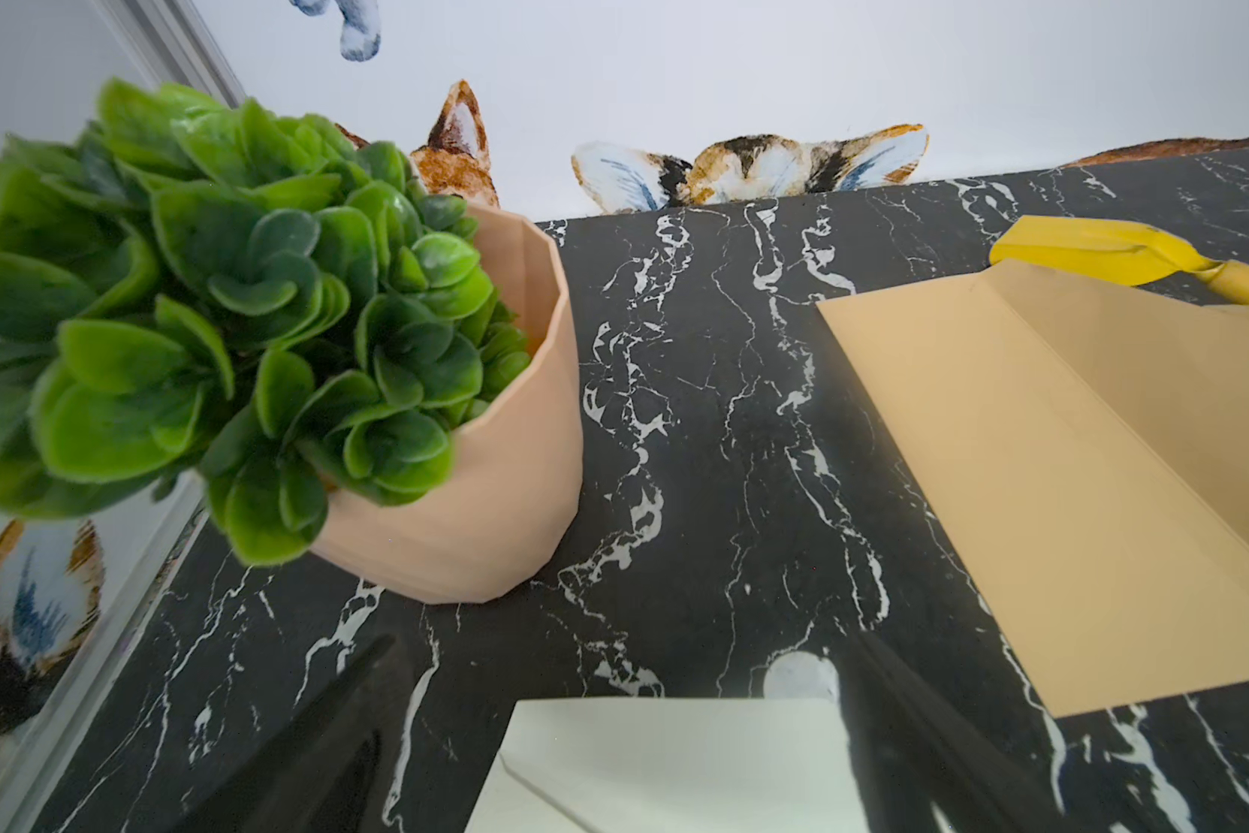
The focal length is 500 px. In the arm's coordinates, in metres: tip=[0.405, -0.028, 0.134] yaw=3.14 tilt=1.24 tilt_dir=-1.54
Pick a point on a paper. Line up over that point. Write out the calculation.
Paper: pixel (1094, 418)
Going straight down, the gripper lands at: (659, 771)
Error right in the picture ≈ 0.224 m
Error up in the picture ≈ 0.128 m
Picture right, in the arm's axes = (cos(yaw), sin(yaw)) = (cos(3.14), sin(3.14)) = (-1.000, 0.002)
Picture up, in the arm's axes = (-sin(yaw), cos(yaw)) = (-0.002, -1.000)
Move = error right × picture right + error up × picture up = 0.224 × (-1.000, 0.002) + 0.128 × (-0.002, -1.000) = (-0.224, -0.128) m
Goal = tip + move = (0.405, -0.028) + (-0.224, -0.128) = (0.181, -0.156) m
Distance to move = √((-0.224)² + (-0.128)²) = 0.258 m
Lined up before moving (within 0.02 m)? 0.258 ≥ 0.02, so no
